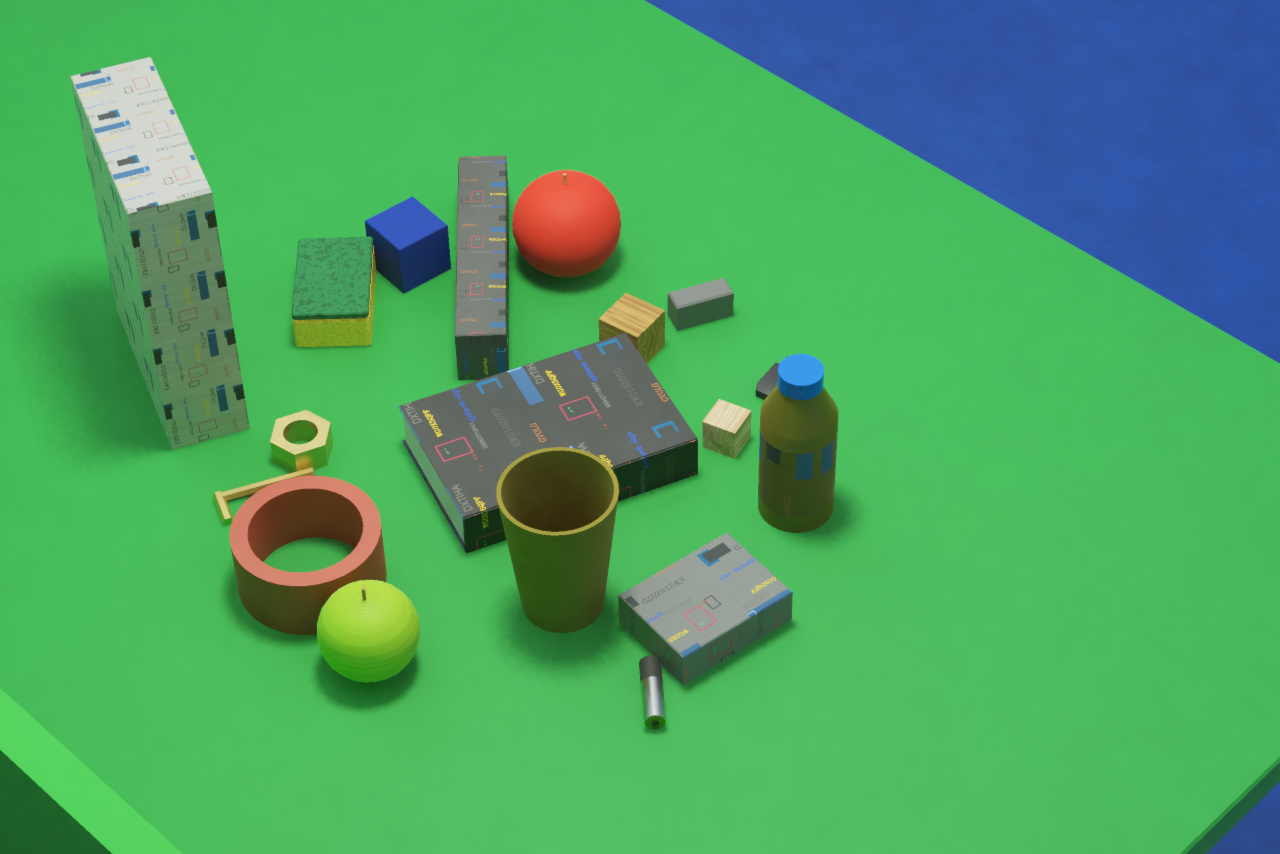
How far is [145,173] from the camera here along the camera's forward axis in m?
1.76

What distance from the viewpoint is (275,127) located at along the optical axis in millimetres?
2144

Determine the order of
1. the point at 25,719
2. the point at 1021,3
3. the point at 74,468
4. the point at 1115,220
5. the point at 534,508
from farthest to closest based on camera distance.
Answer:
the point at 1021,3 → the point at 1115,220 → the point at 74,468 → the point at 534,508 → the point at 25,719

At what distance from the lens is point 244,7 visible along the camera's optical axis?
2.26m

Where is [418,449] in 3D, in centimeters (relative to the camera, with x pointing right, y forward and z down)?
(-15.3, 185.9, 1.6)

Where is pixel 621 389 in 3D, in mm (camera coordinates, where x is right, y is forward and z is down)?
(-13, 1875, -26)

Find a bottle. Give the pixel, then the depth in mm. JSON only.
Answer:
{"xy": [797, 448], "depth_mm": 1766}

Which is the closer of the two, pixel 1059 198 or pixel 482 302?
pixel 482 302

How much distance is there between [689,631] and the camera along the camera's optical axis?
1.72m

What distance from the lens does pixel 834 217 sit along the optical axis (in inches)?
80.98

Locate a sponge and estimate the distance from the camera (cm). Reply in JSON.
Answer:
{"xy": [334, 292], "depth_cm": 195.2}

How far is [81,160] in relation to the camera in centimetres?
211.8

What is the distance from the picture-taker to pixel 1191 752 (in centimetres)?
168.4

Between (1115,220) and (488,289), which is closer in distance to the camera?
(488,289)

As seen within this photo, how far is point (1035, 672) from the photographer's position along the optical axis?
173.2 cm

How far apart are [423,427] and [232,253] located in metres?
0.28

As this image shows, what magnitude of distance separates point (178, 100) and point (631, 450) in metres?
0.57

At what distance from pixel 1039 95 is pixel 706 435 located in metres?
1.58

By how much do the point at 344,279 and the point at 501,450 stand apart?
21.6cm
